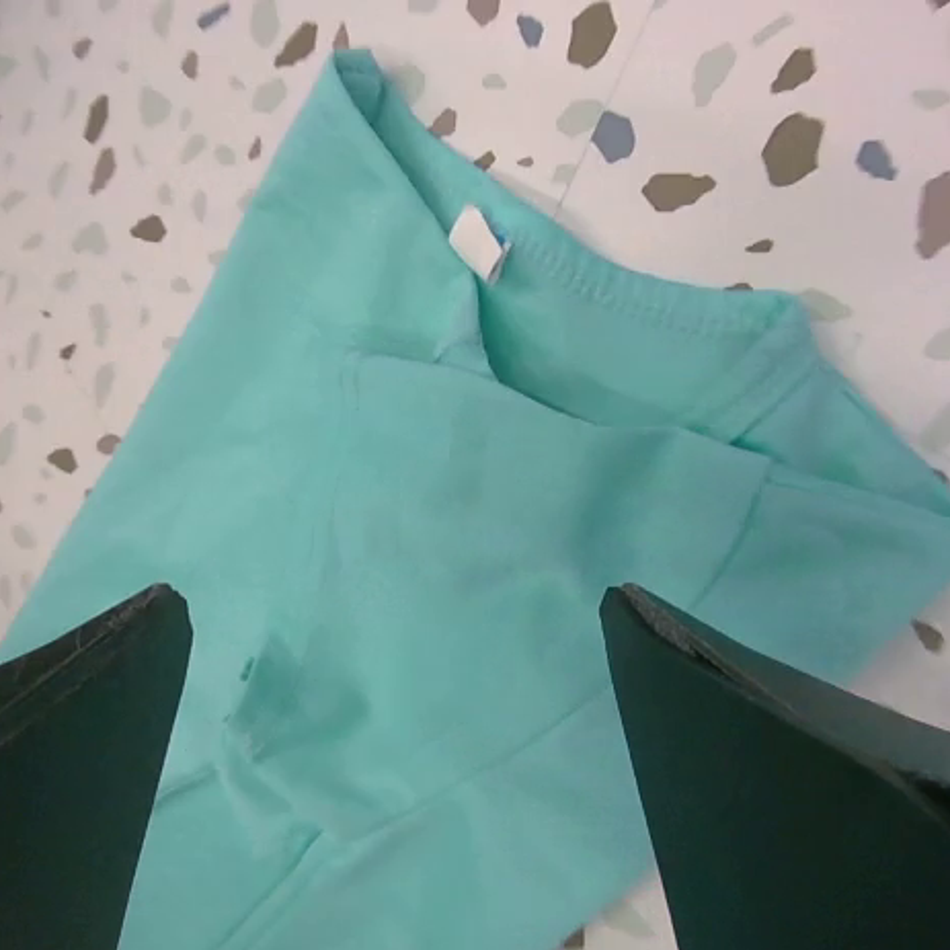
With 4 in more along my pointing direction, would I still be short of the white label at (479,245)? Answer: Yep.
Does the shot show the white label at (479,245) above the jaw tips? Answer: Yep.
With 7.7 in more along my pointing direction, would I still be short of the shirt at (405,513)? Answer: Nope.
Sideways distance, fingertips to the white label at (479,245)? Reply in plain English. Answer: Measured left/right from the fingertips, the white label at (479,245) sits 2.6 cm to the right.
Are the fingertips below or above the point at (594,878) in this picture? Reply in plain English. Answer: The fingertips appear above the point at (594,878) in the picture.
